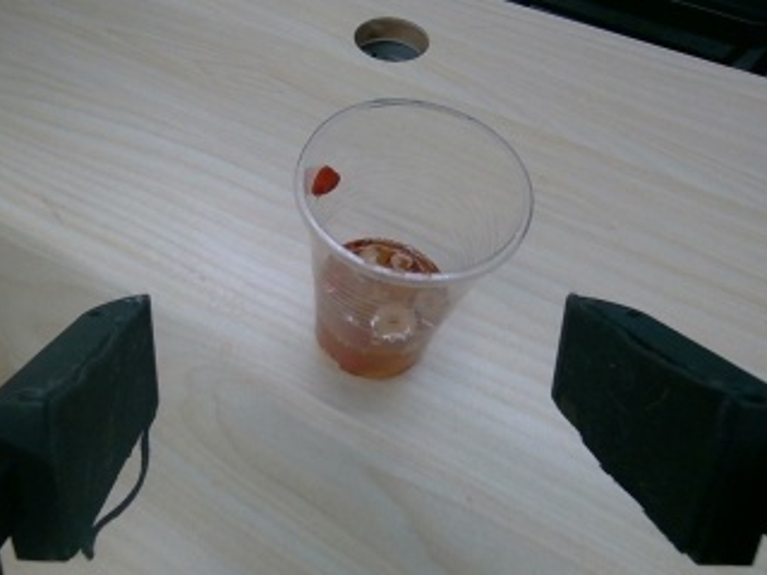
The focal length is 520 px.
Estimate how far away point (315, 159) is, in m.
0.16
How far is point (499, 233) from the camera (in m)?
0.16
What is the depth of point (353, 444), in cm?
20.3
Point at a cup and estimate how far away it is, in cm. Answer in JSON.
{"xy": [413, 185], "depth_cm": 18.7}
